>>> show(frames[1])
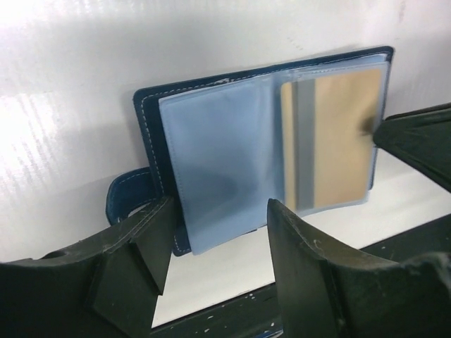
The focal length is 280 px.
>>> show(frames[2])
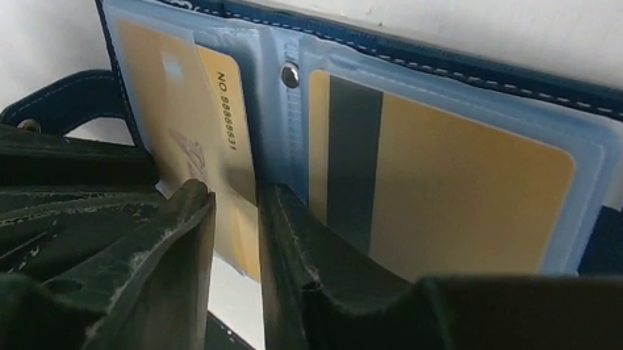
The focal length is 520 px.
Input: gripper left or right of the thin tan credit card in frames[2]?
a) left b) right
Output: a) left
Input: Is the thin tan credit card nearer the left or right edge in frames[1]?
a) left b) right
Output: b) right
